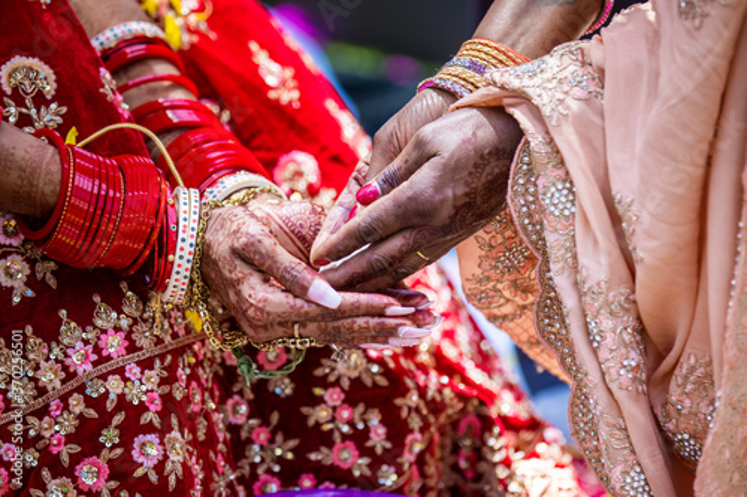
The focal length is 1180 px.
1. Measure longest side of the gold bracelet at pixel (202, 290).
A: 0.036 metres B: 0.080 metres C: 0.017 metres
B: 0.080 metres
2. Range to the gold bracelet at pixel (202, 290)?
A: 0.227 metres B: 0.386 metres C: 0.654 metres
C: 0.654 metres
3. What depth would a depth sensor at the camera report for the red bangle at pixel (82, 208)?
A: 0.302 metres B: 0.587 metres
B: 0.587 metres
